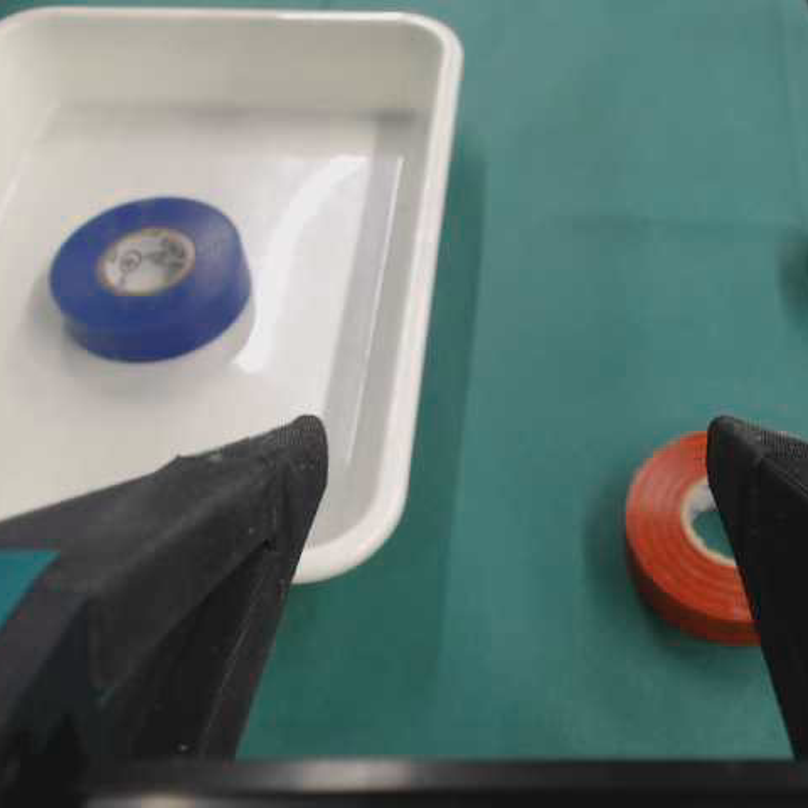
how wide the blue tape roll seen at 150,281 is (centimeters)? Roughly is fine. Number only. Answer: 7
